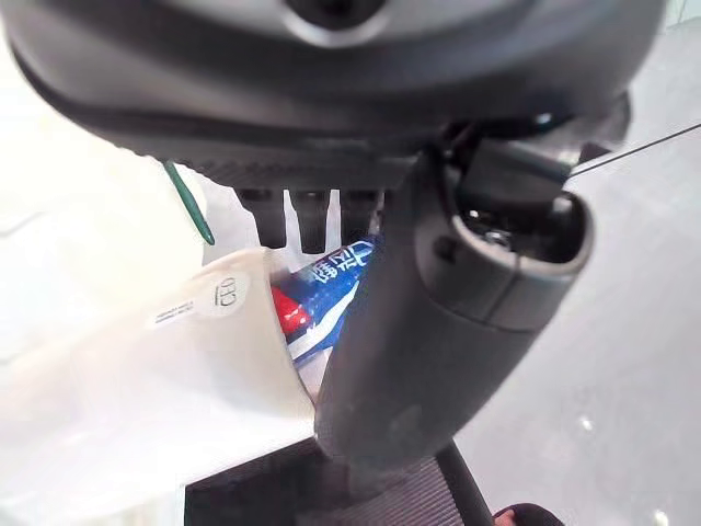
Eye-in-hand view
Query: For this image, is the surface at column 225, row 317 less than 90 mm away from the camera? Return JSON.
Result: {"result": false}
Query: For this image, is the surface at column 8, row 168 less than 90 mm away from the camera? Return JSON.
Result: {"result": false}
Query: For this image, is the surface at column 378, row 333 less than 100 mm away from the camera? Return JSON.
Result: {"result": true}
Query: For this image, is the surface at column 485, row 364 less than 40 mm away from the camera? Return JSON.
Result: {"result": false}
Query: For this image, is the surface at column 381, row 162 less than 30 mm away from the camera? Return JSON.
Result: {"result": false}
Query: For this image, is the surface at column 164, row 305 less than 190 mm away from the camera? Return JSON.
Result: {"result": true}
